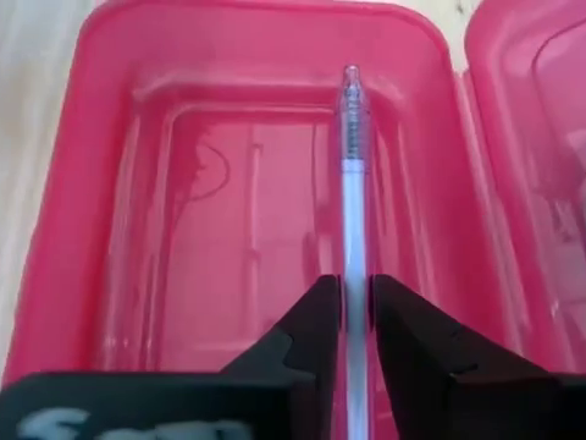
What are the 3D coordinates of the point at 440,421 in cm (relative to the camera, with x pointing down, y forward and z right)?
(3.2, 6.1, 2.3)

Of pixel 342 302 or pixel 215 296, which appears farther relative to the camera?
pixel 215 296

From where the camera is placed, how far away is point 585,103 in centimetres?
15.6

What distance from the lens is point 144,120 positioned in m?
0.177

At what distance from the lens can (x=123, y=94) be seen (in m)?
0.173

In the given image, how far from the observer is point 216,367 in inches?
5.60

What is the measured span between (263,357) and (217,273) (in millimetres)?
96

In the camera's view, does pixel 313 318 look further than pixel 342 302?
No

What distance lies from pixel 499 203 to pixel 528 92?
5.2 cm

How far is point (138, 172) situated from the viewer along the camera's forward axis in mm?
169

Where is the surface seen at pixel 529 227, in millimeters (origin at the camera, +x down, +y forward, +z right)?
(3, 151, 94)

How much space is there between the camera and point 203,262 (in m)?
0.156

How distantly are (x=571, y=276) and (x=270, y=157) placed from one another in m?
0.131

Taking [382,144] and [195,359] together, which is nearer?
[195,359]

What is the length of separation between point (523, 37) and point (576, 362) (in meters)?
0.129

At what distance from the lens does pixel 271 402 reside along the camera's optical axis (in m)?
0.035

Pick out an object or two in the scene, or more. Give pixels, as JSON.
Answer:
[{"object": "purple pen", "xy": [352, 183]}]

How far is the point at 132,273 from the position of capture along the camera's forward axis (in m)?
0.153
